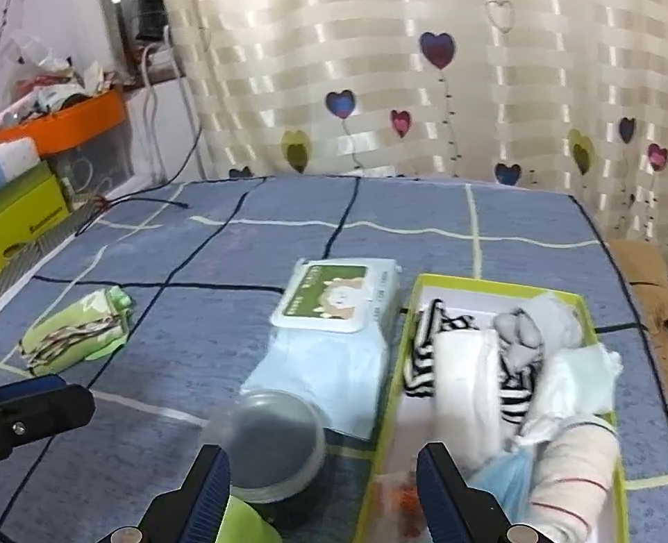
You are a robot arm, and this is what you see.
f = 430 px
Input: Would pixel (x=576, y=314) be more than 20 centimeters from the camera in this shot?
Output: yes
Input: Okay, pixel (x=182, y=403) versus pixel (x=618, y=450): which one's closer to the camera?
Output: pixel (x=618, y=450)
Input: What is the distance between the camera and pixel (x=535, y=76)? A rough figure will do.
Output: roughly 56 centimeters
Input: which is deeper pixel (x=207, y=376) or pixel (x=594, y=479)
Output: pixel (x=207, y=376)
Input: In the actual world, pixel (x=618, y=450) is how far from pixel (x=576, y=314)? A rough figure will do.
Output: roughly 16 centimeters
